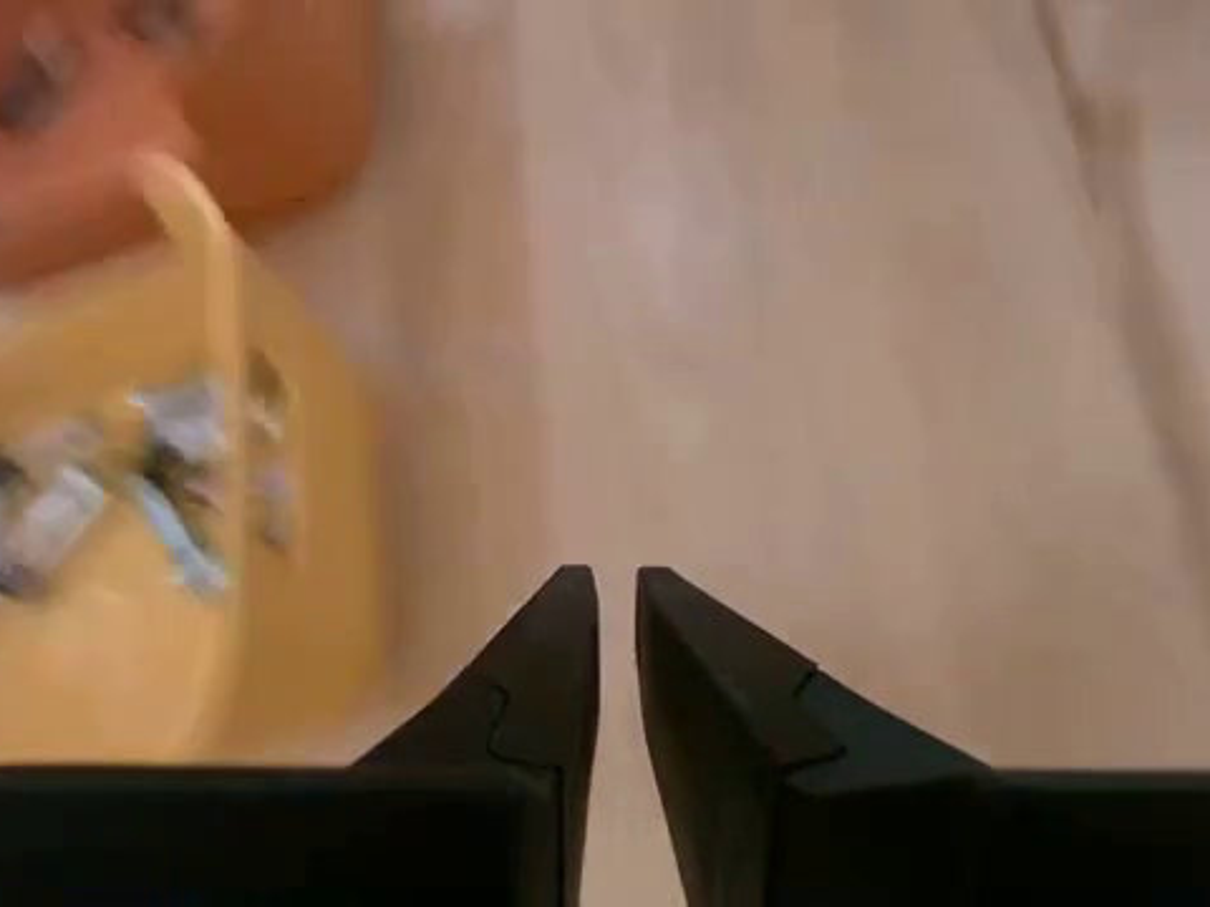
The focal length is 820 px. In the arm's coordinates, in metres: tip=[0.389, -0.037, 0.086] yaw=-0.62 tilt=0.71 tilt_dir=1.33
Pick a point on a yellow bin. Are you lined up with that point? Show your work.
Yellow bin: pixel (308, 479)
Where the gripper would land, going straight down: (716, 650)
Error right in the picture ≈ -0.092 m
Error up in the picture ≈ 0.041 m
Picture right, in the arm's axes = (cos(yaw), sin(yaw)) = (cos(-0.62), sin(-0.62)) = (0.814, -0.581)
Picture up, in the arm's axes = (-sin(yaw), cos(yaw)) = (0.581, 0.814)
Move = error right · picture right + error up · picture up = -0.092 · (0.814, -0.581) + 0.041 · (0.581, 0.814) = (-0.051, 0.087) m
Goal = tip + move = (0.389, -0.037) + (-0.051, 0.087) = (0.338, 0.050) m
Length of the move = √((-0.051)² + 0.087²) = 0.101 m
Lined up (within 0.02 m)? 0.101 ≥ 0.02, so no
